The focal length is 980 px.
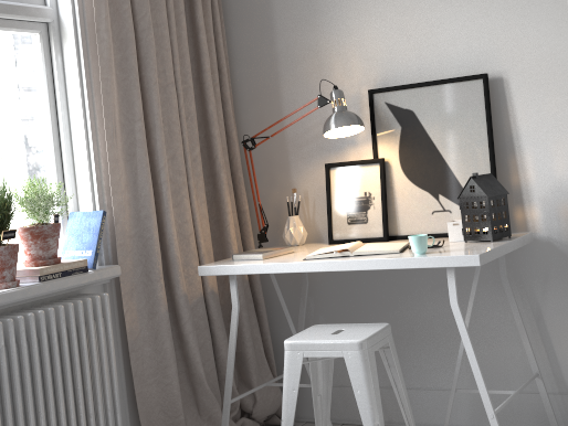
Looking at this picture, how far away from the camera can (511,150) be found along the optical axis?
12.4 ft

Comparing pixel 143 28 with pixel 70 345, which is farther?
pixel 143 28

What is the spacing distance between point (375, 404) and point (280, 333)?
1.16 m

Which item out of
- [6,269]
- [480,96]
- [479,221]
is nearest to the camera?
[6,269]

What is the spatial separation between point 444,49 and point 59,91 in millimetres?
1507

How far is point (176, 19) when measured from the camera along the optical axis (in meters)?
4.02

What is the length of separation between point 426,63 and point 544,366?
1255 millimetres

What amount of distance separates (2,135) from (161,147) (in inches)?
24.6

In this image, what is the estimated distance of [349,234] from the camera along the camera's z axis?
4002mm

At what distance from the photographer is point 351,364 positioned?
10.7ft

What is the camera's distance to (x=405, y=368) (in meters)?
4.09

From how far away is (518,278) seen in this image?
3.82 m

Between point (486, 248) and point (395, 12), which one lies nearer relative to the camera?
point (486, 248)

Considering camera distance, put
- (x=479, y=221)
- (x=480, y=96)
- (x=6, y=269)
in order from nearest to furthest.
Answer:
(x=6, y=269)
(x=479, y=221)
(x=480, y=96)

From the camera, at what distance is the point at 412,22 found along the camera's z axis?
3.91m

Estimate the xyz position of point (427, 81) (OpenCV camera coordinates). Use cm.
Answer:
(57, -53, 391)

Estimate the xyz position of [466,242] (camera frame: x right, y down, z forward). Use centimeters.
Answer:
(66, 10, 358)

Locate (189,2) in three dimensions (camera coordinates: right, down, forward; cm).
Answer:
(-40, -90, 413)

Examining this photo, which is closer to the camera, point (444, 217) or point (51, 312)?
point (51, 312)

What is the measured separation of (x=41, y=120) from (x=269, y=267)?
1.00 meters

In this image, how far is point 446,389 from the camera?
4.00m

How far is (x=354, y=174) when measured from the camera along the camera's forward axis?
400cm

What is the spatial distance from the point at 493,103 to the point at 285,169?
3.13ft
